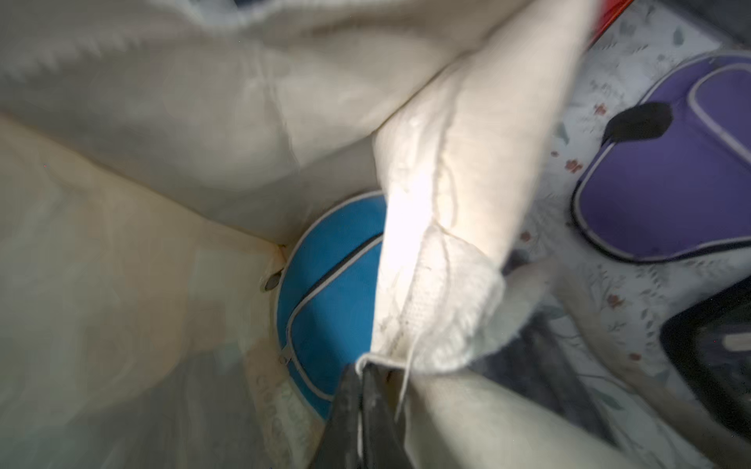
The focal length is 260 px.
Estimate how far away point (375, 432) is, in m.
0.066
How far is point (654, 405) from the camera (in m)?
0.232
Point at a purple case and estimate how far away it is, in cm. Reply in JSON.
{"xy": [658, 195], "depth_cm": 26.4}
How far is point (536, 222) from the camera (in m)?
0.291
